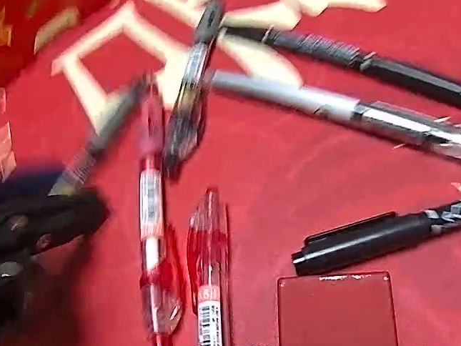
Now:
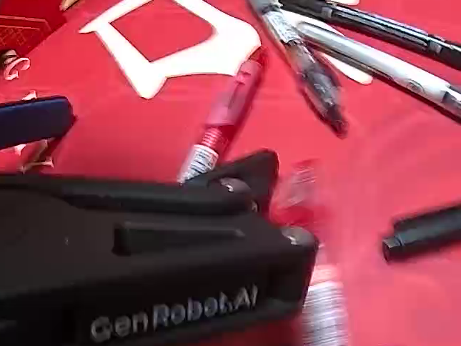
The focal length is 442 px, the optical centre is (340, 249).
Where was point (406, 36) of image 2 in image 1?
[334, 56]
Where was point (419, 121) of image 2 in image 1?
[346, 139]
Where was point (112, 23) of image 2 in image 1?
[79, 57]
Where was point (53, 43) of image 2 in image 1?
[23, 82]
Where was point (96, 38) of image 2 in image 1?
[63, 74]
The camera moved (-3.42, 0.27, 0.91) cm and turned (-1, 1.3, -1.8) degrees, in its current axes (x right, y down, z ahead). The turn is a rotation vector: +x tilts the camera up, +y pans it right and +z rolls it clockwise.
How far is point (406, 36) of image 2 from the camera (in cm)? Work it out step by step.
In image 1: (334, 56)
Lens distortion: too large to triangulate
Estimated depth ≈ 18.9 cm
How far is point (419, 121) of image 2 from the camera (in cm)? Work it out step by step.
In image 1: (346, 139)
Lens distortion: too large to triangulate
Estimated depth ≈ 17.4 cm
